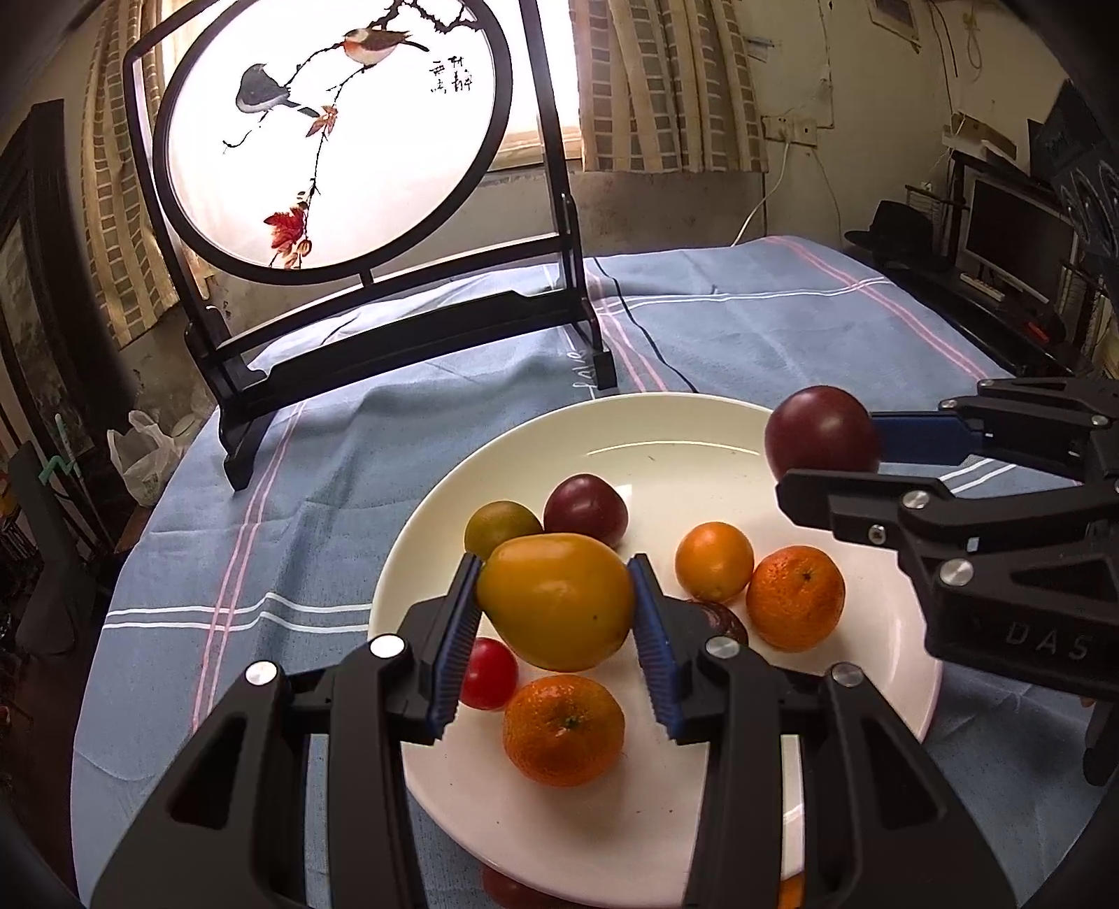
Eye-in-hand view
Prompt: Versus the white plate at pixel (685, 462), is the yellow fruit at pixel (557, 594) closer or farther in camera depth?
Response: Closer.

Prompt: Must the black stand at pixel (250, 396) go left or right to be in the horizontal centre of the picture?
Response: Right.

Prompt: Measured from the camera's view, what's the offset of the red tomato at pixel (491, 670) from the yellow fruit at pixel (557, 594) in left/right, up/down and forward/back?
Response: Left by 0.025 m, down by 0.050 m, forward by 0.055 m.

